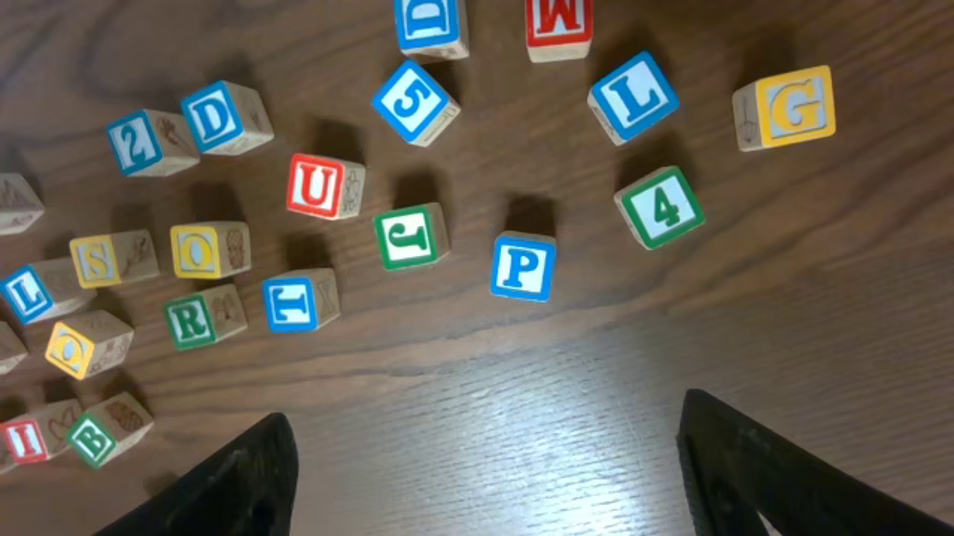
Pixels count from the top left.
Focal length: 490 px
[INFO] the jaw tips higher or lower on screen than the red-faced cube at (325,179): Lower.
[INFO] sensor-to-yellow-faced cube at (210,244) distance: 271 millimetres.
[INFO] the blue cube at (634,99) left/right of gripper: Right.
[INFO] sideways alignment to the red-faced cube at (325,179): Left: 78 millimetres.
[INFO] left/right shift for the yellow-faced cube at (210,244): Left: 149 millimetres.
